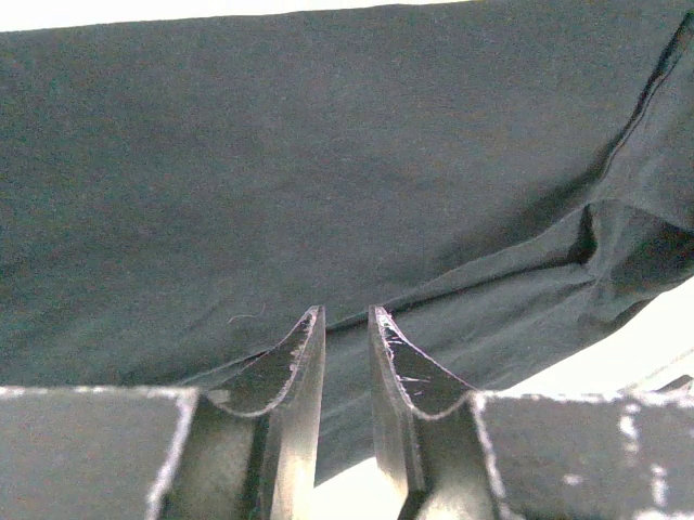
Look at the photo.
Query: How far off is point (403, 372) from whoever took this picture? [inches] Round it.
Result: 3 inches.
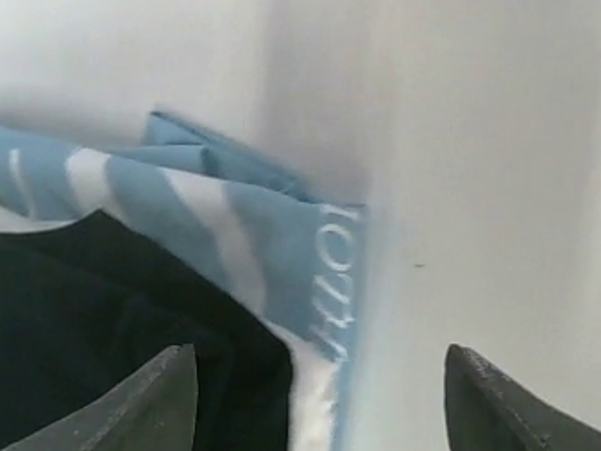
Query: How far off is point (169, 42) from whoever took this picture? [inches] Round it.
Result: 12 inches.
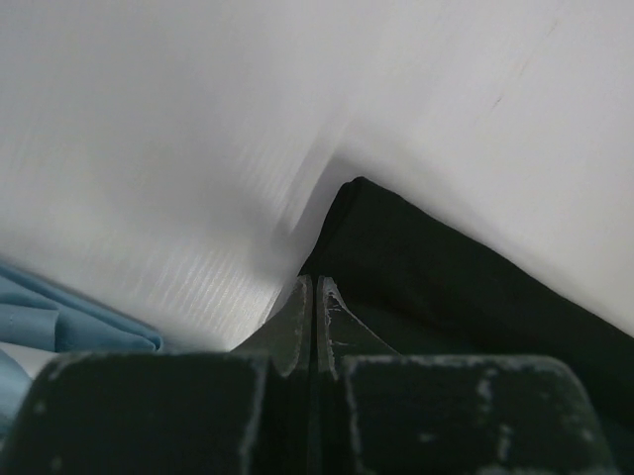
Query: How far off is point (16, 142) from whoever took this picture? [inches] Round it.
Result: 5 inches.
